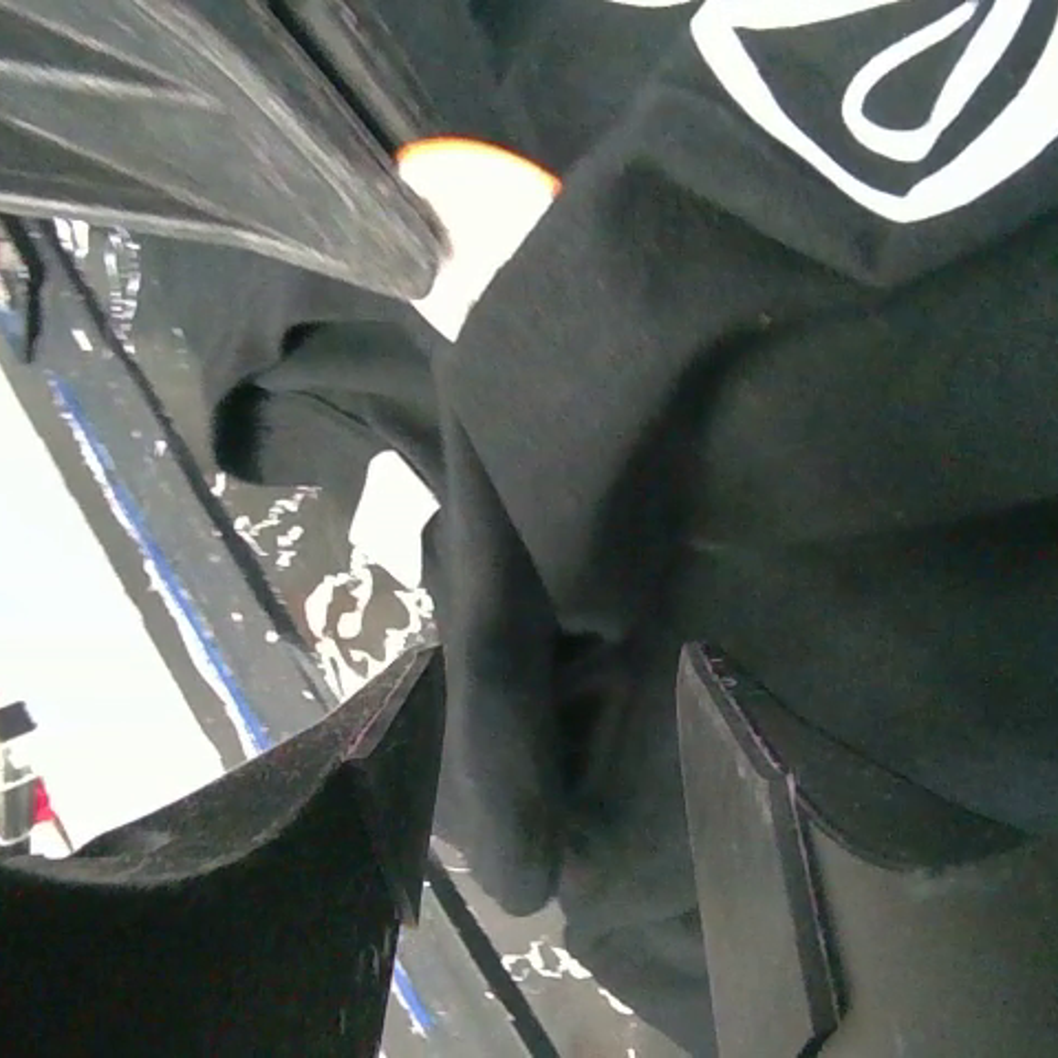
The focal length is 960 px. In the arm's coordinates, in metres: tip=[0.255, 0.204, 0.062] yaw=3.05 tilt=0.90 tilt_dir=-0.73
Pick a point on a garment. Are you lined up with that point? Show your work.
Garment: pixel (995, 428)
Going straight down, the gripper lands at: (719, 581)
Offset right in the image ≈ 0.049 m
Offset up in the image ≈ 0.041 m
Image right, in the arm's axes = (cos(yaw), sin(yaw)) = (cos(3.05), sin(3.05)) = (-0.996, 0.091)
Image up, in the arm's axes = (-sin(yaw), cos(yaw)) = (-0.091, -0.996)
Move = offset right · image right + offset up · image up = 0.049 · (-0.996, 0.091) + 0.041 · (-0.091, -0.996) = (-0.053, -0.036) m
Goal = tip + move = (0.255, 0.204) + (-0.053, -0.036) = (0.202, 0.168) m
Distance to move = √((-0.053)² + (-0.036)²) = 0.064 m
Lined up (within 0.02 m)? 0.064 ≥ 0.02, so no
